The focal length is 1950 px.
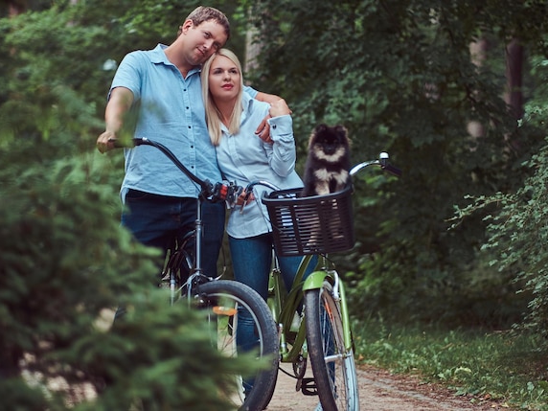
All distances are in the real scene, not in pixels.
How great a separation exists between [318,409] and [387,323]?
38.6ft

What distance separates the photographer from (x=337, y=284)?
9515mm

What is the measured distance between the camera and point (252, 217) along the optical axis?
392 inches

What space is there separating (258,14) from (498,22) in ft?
8.67

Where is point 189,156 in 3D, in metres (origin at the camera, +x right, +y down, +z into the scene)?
(-0.41, -0.24, 9.51)

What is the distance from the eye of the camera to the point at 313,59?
2073cm

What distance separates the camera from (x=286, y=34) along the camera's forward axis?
2117 cm

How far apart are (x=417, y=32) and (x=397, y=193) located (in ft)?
5.71

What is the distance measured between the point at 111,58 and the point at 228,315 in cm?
1858

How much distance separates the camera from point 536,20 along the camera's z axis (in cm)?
2121

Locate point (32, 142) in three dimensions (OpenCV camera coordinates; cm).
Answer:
(-66, -17, 530)

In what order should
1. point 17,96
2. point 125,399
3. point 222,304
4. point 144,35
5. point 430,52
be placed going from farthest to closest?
point 144,35 > point 430,52 > point 222,304 > point 17,96 > point 125,399

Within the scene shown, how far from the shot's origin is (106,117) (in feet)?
20.0

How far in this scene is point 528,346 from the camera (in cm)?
1517

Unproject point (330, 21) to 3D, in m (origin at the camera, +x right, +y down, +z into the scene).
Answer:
(0.59, -1.92, 20.44)

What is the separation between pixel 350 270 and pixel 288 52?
6703 mm

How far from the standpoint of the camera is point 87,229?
480 centimetres

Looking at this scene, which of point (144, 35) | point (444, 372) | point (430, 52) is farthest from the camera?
point (144, 35)

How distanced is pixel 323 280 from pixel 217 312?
81 cm

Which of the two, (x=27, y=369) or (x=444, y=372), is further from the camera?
(x=444, y=372)

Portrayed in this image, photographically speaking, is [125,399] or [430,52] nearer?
[125,399]

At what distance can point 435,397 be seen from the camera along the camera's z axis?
1239 centimetres
